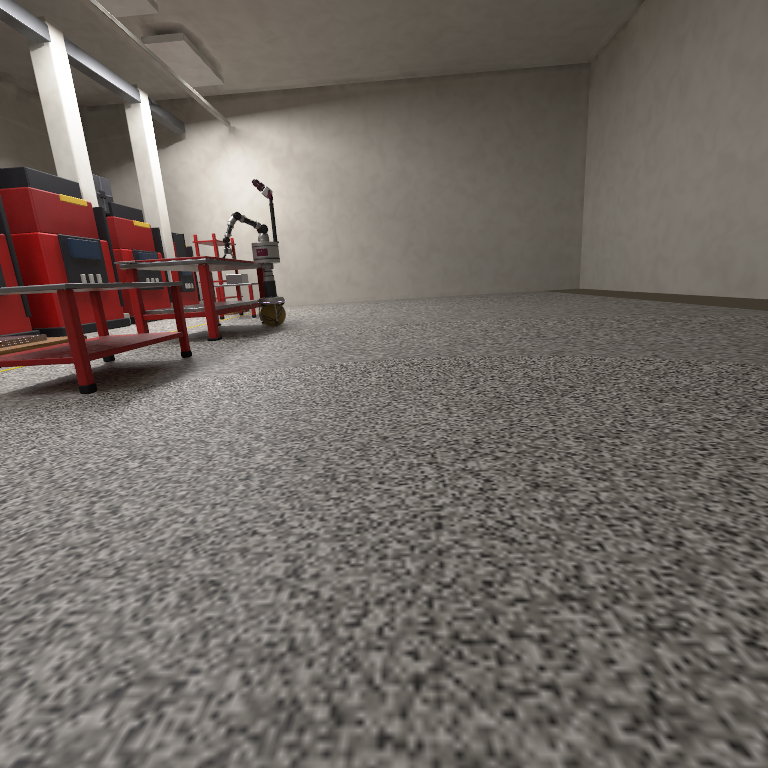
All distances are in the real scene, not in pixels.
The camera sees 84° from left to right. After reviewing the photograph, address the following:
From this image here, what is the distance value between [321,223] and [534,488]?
1112.3cm

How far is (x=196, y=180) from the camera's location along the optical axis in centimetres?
1093.3

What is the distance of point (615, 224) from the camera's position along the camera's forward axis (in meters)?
9.156

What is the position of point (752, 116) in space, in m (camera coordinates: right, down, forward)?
(4.815, -3.495, 5.519)

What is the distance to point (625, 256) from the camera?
8810 millimetres

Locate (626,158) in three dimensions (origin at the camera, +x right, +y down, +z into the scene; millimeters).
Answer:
(4933, -4587, 8592)

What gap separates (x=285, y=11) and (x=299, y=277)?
5.454 m

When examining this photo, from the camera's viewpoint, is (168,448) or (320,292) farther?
(320,292)

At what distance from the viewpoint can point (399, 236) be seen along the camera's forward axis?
1105.6cm

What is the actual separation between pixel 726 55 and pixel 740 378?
6.809 meters

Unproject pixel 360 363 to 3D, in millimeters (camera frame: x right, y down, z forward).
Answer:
(-158, -138, 2846)

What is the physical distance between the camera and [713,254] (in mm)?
6324

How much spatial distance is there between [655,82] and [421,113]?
498.7cm

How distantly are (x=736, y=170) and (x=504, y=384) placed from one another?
6.384 meters

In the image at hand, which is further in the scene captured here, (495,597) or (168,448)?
(168,448)

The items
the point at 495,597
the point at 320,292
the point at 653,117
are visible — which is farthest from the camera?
the point at 320,292

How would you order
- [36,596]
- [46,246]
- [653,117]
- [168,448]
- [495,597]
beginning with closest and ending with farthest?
[495,597]
[36,596]
[168,448]
[46,246]
[653,117]

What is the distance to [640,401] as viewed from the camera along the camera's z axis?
170.5 centimetres

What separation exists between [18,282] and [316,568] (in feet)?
22.425

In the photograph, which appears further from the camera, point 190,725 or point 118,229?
point 118,229

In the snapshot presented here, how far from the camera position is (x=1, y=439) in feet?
5.645

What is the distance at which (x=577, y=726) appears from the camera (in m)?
0.512

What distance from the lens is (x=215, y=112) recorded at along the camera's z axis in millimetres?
9558
